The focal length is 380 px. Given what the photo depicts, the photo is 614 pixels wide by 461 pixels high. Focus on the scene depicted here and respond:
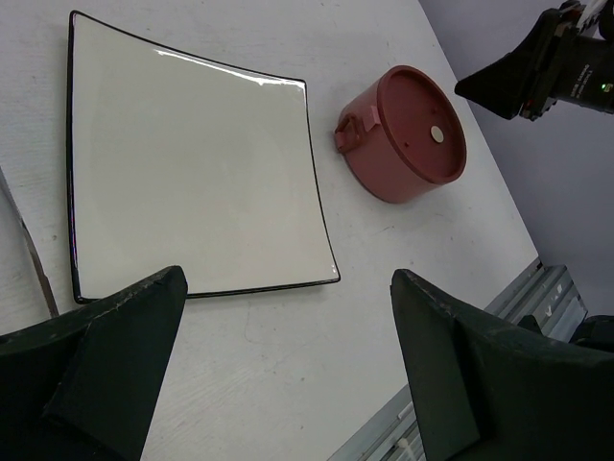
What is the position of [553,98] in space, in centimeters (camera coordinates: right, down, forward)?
(24.7, -13.2, 36.4)

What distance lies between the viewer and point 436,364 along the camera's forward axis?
10.1cm

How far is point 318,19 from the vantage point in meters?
0.486

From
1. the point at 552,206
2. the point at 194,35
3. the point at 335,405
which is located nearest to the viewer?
the point at 335,405

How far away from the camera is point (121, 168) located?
272mm

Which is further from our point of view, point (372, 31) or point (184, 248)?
point (372, 31)

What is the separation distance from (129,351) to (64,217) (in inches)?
7.66

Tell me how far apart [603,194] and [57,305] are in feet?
2.488

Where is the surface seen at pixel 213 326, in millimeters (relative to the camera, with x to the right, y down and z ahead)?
(-67, 72, 294)

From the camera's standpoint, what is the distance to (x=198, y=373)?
277mm

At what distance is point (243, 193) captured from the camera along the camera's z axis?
0.330m

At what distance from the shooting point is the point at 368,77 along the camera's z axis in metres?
0.512

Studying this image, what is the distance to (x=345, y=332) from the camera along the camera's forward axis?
36.6 cm

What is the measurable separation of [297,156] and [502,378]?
12.89 inches

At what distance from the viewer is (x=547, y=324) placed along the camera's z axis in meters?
0.600

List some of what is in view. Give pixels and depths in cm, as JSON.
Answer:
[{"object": "shut red bowl", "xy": [379, 187], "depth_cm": 43.1}]

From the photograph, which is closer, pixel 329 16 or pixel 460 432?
pixel 460 432

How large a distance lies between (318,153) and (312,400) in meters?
0.249
